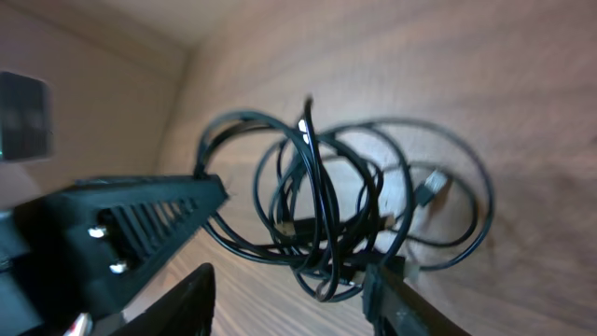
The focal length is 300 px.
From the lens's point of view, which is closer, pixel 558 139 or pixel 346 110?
pixel 558 139

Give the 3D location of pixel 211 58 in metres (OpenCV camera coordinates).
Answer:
(-0.202, -0.262, 0.726)

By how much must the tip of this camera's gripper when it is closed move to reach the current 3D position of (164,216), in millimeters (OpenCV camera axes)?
(-64, -11, 52)

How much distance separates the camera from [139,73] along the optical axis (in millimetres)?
878

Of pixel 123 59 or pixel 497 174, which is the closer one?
pixel 497 174

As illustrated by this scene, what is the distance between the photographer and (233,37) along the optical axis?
2.127ft

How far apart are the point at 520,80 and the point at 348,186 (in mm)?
159

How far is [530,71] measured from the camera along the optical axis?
0.658 ft

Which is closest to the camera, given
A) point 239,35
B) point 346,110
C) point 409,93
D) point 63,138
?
point 409,93

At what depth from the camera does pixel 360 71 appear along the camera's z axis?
0.324m

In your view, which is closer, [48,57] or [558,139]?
[558,139]

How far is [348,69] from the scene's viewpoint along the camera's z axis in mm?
340

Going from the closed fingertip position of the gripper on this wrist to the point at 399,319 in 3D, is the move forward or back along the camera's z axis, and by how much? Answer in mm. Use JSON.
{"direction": "back", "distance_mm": 27}

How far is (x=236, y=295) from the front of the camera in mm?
404

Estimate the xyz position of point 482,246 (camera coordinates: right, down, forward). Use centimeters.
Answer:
(12.3, 5.2, 19.8)

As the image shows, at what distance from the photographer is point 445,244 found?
21.5cm

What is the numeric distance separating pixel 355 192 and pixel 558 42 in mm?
181

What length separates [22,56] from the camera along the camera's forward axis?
73.3 centimetres

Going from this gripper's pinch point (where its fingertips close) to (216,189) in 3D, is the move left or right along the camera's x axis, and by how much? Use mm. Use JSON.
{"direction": "left", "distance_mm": 40}

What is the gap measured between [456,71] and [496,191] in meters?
0.102

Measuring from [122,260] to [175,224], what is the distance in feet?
0.094

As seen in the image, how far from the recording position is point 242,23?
2.064 feet

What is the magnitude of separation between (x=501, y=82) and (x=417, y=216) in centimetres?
11.3

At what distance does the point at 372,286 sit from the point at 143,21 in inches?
40.15

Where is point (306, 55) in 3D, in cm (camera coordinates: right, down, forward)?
(1.5, -15.2, 41.2)

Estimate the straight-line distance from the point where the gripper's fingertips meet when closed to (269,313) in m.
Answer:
0.284

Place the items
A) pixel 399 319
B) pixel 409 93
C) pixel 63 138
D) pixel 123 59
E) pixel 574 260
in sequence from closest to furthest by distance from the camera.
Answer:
pixel 399 319, pixel 574 260, pixel 409 93, pixel 63 138, pixel 123 59
